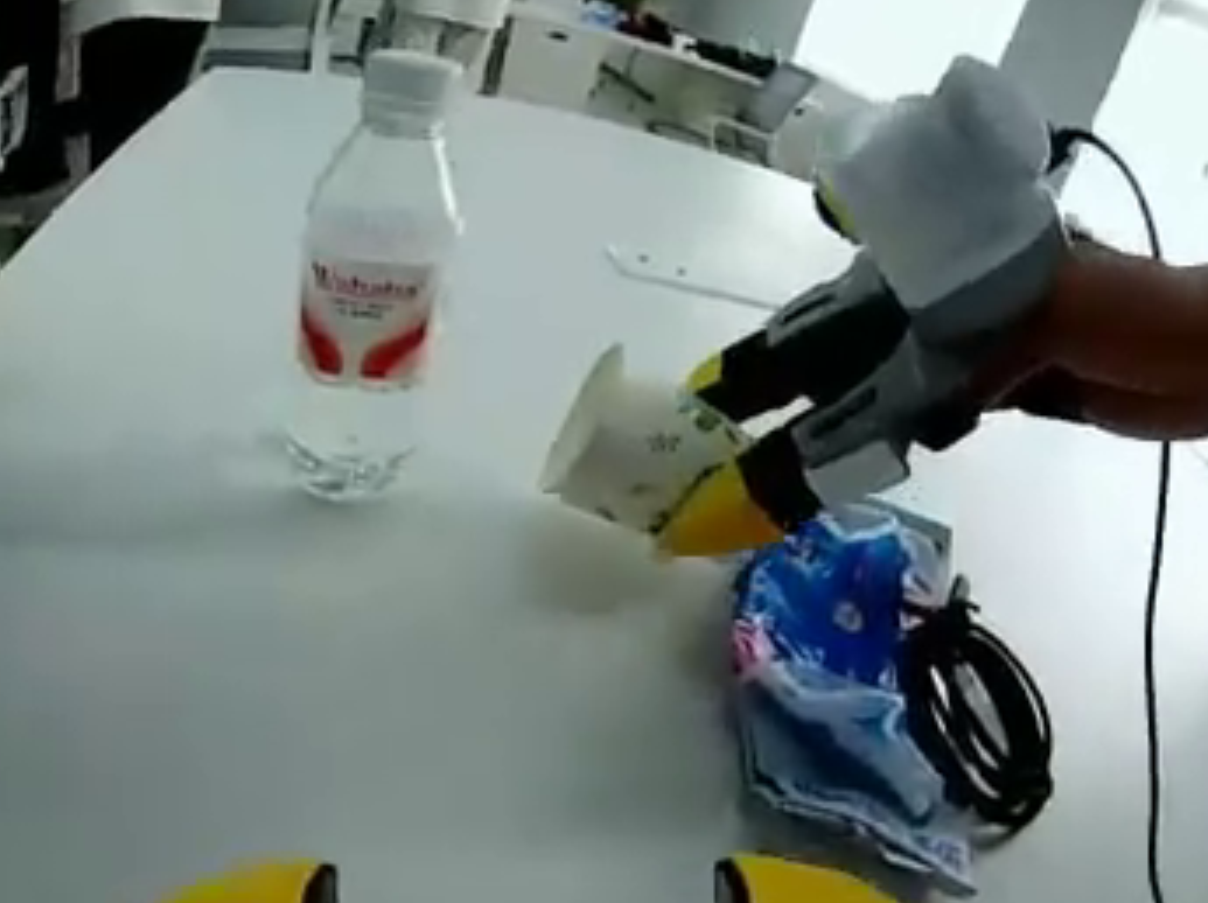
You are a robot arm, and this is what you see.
Q: I need the width of the paper cup @ (639, 442). Measure in metres. Leave out the unit.
A: 0.054
